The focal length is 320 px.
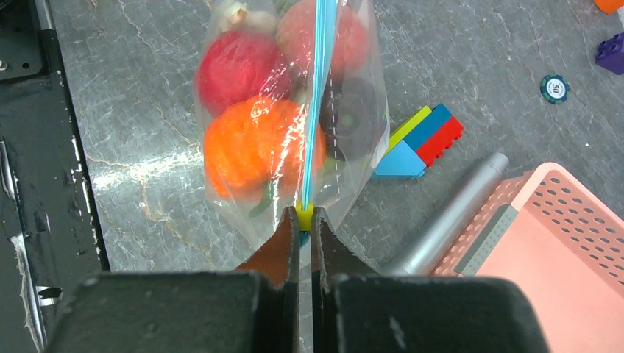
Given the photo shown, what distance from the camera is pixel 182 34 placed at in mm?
352

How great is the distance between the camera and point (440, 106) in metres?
0.35

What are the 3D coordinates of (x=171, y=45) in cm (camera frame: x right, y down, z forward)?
(-15.4, -14.5, 34.8)

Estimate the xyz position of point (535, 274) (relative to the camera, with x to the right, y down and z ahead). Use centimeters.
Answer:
(26.2, 11.3, 36.7)

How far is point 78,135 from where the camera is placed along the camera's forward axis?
0.32 metres

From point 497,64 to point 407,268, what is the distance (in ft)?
0.94

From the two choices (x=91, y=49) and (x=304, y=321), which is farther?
(x=91, y=49)

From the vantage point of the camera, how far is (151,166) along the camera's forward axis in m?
0.33

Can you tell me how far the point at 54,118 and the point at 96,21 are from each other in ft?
0.38

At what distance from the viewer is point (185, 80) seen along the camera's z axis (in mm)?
345

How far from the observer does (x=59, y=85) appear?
32.6cm

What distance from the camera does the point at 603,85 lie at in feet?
1.38

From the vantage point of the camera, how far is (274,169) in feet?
0.54

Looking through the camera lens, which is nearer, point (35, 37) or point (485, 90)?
point (35, 37)

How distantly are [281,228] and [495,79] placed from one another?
0.40 metres

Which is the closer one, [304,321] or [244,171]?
[304,321]

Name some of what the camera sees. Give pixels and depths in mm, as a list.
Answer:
- orange pumpkin [254, 144]: 171 mm
- teal zipper [315, 95]: 136 mm

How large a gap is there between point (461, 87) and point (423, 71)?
0.05 meters
